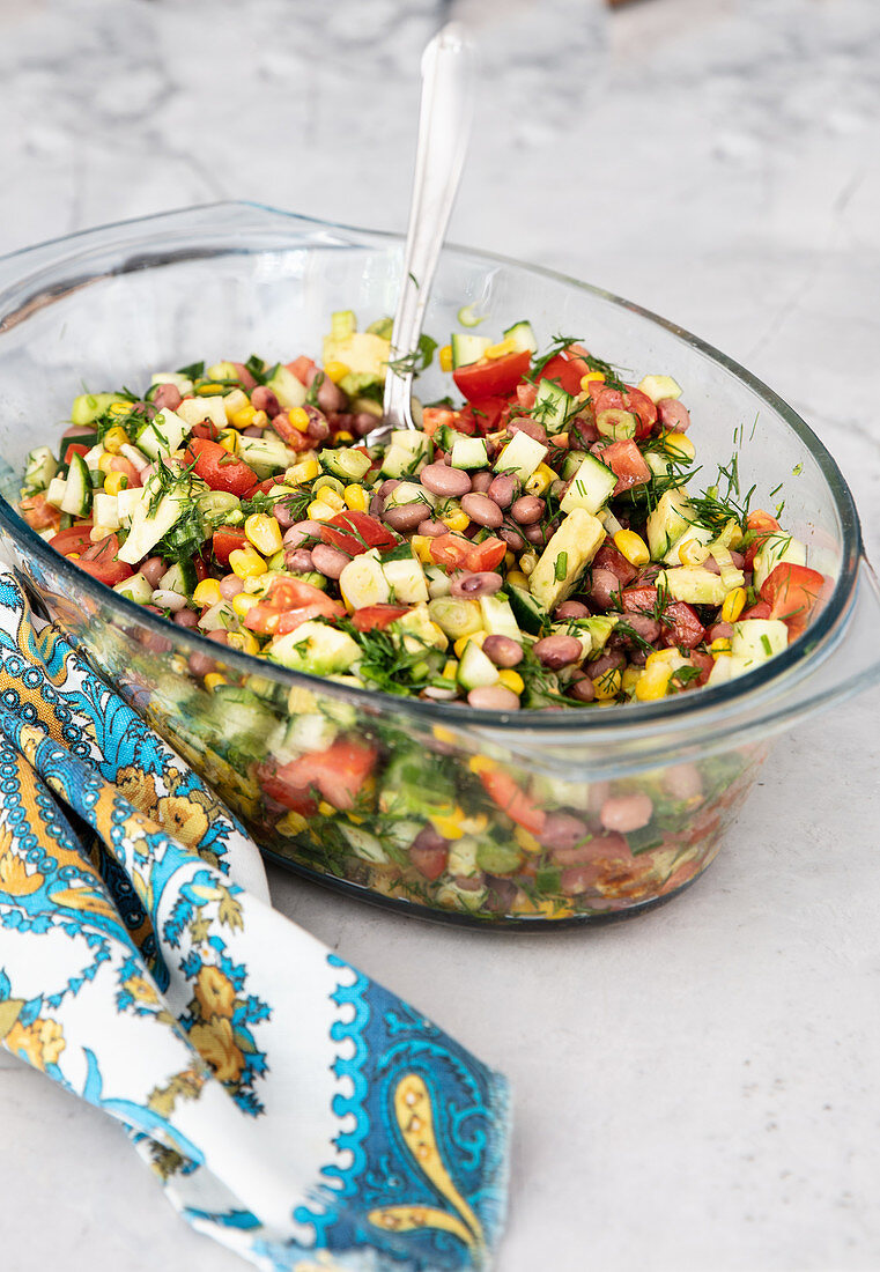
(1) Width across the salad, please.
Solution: 7.1 in
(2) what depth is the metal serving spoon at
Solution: 26.8 in
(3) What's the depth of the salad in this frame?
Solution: 23.3 in
